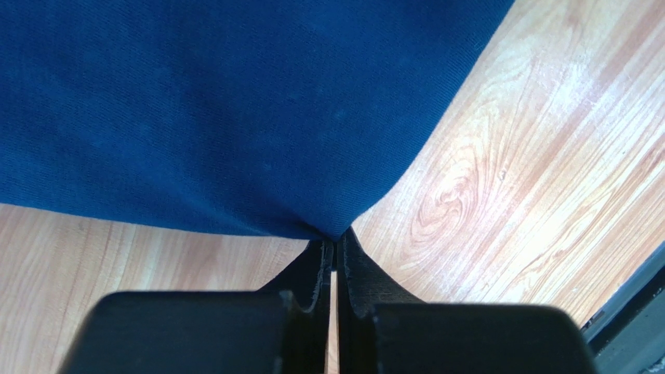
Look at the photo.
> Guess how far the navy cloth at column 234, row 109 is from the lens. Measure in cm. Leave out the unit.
12.2
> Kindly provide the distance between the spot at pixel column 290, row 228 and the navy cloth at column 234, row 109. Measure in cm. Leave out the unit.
5.2
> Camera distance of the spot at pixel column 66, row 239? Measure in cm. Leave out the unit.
12.9
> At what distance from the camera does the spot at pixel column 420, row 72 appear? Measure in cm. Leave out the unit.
12.7
